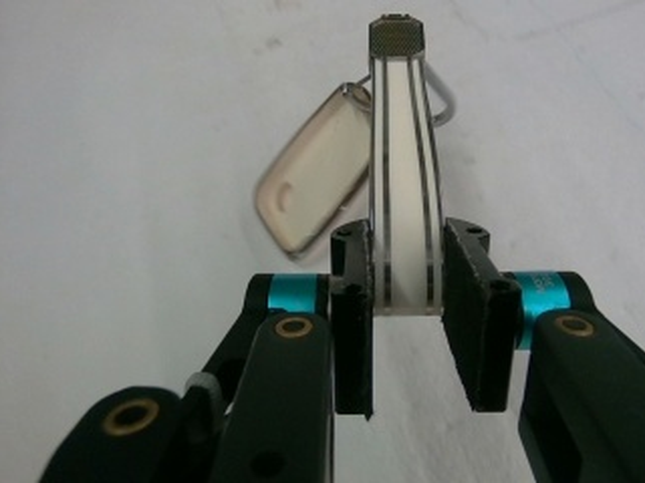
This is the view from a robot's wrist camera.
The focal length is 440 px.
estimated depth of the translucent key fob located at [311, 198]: 7.8 in
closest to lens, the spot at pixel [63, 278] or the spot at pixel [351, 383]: the spot at pixel [351, 383]
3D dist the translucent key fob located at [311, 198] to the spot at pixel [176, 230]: 2.5 in
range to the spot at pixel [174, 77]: 9.6 in
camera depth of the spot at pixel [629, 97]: 7.5 in
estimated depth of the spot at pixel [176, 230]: 8.0 in
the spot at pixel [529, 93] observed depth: 7.9 in
